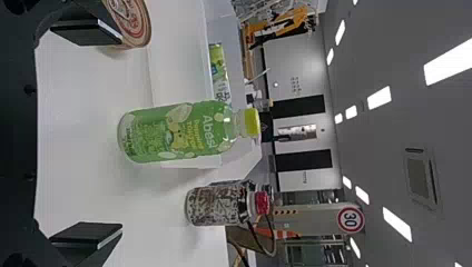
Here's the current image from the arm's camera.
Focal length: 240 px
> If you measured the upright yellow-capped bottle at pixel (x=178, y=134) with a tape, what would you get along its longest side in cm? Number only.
14.7
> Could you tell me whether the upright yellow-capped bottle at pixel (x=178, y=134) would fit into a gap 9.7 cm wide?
Yep.
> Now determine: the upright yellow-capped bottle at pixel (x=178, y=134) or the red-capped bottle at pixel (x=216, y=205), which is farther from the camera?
red-capped bottle
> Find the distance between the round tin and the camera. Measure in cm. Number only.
26.5
